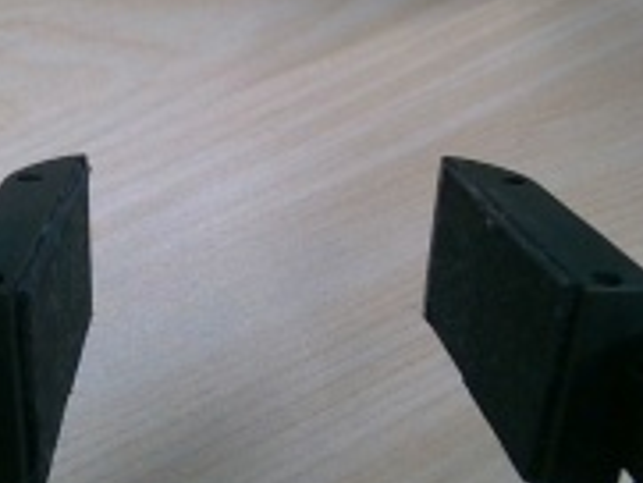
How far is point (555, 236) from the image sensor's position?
8.8 centimetres

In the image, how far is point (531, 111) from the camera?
7.58 inches

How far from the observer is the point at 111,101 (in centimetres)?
16.8

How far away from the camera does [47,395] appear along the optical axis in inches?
3.15

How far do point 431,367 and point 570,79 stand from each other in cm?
8.9

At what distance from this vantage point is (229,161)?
0.548ft

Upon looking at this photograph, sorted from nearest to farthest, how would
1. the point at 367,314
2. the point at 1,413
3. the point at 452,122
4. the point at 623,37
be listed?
1. the point at 1,413
2. the point at 367,314
3. the point at 452,122
4. the point at 623,37

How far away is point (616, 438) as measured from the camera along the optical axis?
0.276 ft

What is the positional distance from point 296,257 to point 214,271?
0.057ft

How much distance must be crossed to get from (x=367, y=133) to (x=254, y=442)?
0.076 m

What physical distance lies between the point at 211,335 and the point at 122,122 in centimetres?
5.3

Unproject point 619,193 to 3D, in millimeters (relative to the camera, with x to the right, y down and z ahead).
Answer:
(67, -11, 186)

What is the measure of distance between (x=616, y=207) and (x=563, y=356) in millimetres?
111

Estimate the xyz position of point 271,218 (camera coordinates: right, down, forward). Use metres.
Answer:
(-0.011, -0.005, 0.162)

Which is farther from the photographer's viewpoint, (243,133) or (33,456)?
(243,133)

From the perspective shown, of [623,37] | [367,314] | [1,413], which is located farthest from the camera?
[623,37]

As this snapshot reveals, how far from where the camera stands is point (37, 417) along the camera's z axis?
77mm

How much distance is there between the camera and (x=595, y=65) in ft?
0.672

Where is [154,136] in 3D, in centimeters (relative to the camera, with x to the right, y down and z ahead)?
(-3.7, -2.3, 16.6)

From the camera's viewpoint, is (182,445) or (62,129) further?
(62,129)

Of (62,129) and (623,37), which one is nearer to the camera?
(62,129)

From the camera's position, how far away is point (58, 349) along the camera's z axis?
0.275ft
